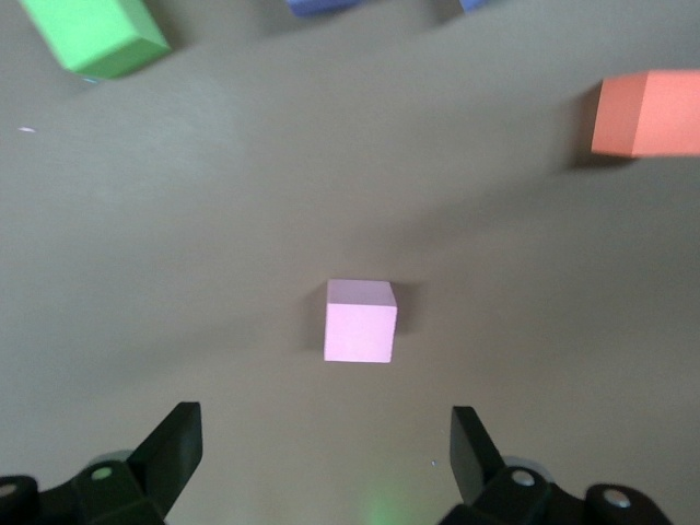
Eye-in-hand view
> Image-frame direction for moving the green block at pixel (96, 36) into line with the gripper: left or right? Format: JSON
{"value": "right"}
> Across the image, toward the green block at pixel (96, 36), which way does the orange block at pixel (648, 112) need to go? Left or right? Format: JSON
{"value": "left"}
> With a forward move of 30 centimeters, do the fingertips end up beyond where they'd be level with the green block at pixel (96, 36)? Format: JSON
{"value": true}
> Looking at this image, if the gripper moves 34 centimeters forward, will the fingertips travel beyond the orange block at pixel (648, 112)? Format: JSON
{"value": true}
